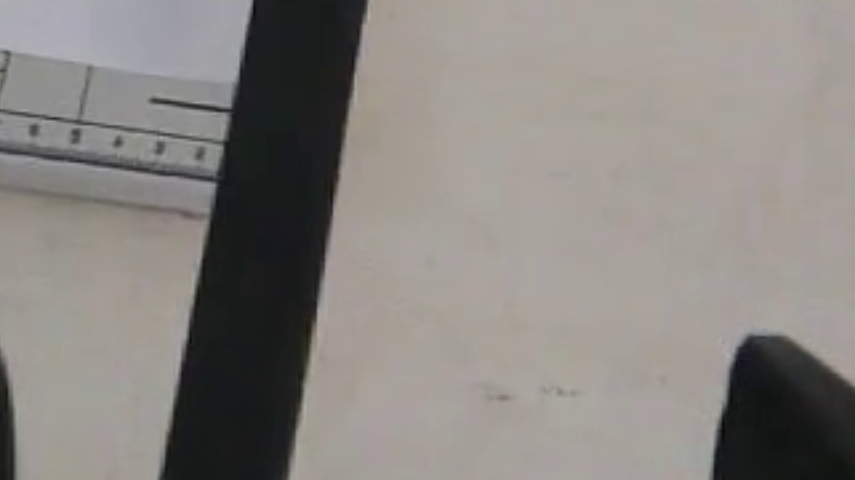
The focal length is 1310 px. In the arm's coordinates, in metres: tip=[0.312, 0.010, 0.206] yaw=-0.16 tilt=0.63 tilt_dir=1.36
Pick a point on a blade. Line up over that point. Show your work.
Blade: pixel (265, 289)
Where the gripper would land: (318, 445)
Offset right in the image ≈ -0.012 m
Offset up in the image ≈ 0.020 m
Image right, in the arm's axes = (cos(yaw), sin(yaw)) = (cos(-0.16), sin(-0.16)) = (0.987, -0.159)
Image up, in the arm's axes = (-sin(yaw), cos(yaw)) = (0.159, 0.987)
Move = offset right · image right + offset up · image up = -0.012 · (0.987, -0.159) + 0.020 · (0.159, 0.987) = (-0.009, 0.022) m
New position = tip + move = (0.312, 0.010) + (-0.009, 0.022) = (0.303, 0.032) m
Length of the move = √((-0.009)² + 0.022²) = 0.024 m
Lined up to begin with (within 0.02 m)? 0.024 ≥ 0.02, so no
